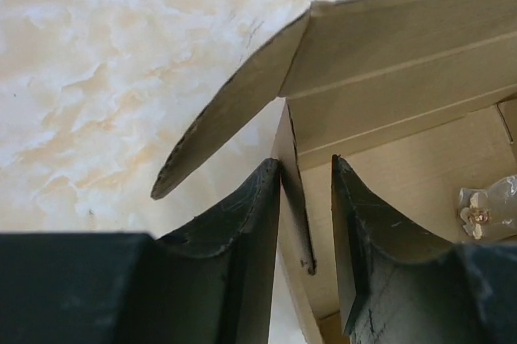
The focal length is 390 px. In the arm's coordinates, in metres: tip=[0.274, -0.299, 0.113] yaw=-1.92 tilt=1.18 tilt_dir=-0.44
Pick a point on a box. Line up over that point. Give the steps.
Box: pixel (424, 86)
Spot straight below the gripper: (272, 194)
Offset right in the image ~ 0.051 m
Offset up in the image ~ 0.036 m
Image right, in the arm's axes = (cos(yaw), sin(yaw)) = (cos(-1.92), sin(-1.92)) = (-0.342, -0.940)
Image up, in the arm's axes = (-sin(yaw), cos(yaw)) = (0.940, -0.342)
Move = offset right * image right + offset up * image up = 0.051 * (-0.342, -0.940) + 0.036 * (0.940, -0.342) = (0.016, -0.060) m
Target = tip + move = (0.274, -0.299) + (0.016, -0.060) = (0.290, -0.359) m
Distance to move = sqrt(0.016**2 + (-0.060)**2) = 0.062 m
Lined up before the move (within 0.02 m)? 0.062 >= 0.02, so no
